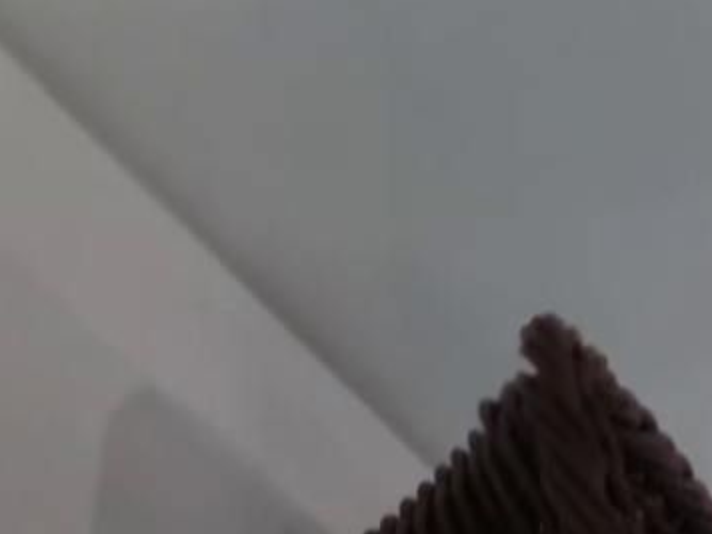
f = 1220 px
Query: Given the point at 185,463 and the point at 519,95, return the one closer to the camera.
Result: the point at 185,463
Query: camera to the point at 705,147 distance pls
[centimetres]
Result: 40.7 centimetres
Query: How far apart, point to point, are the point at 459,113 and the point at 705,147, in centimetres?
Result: 8.4 centimetres
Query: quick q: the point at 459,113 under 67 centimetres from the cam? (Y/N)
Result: Y
